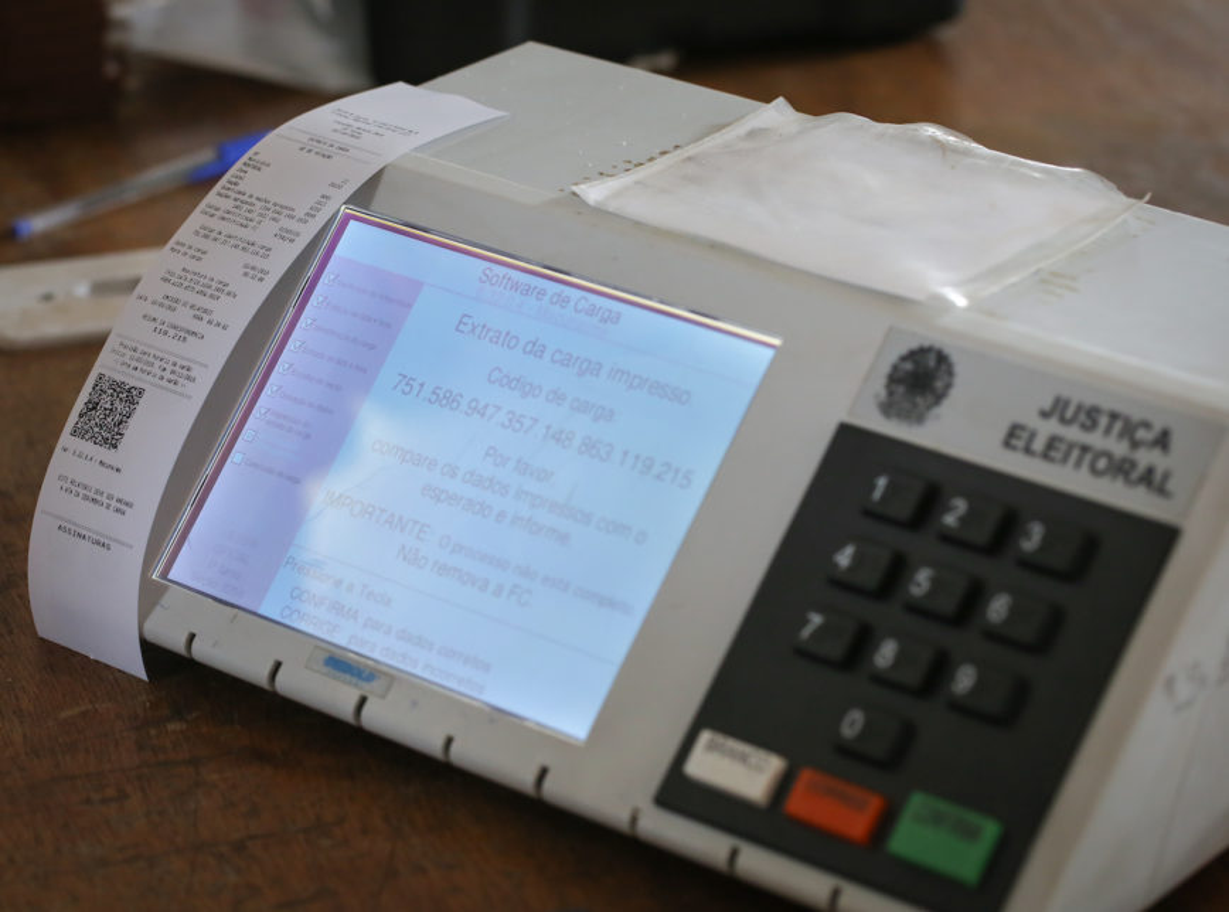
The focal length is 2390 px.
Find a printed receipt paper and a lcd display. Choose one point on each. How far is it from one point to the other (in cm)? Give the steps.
Printed receipt paper: at (196, 351), depth ≈ 72.4 cm
Lcd display: at (469, 468), depth ≈ 69.9 cm
Difference across the image ≈ 9.1 cm
Depth difference = 72.4 - 69.9 = 2.5 cm
Distance = sqrt(difference across the image^2 + depth difference^2) = sqrt(9.1^2 + 2.5^2) = 9.4 cm
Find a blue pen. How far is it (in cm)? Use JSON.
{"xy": [139, 184], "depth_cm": 120.6}
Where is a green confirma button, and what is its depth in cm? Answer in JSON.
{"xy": [945, 837], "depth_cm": 62.0}
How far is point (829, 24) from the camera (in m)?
1.490
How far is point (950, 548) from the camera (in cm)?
64.6
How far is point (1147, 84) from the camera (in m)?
1.403
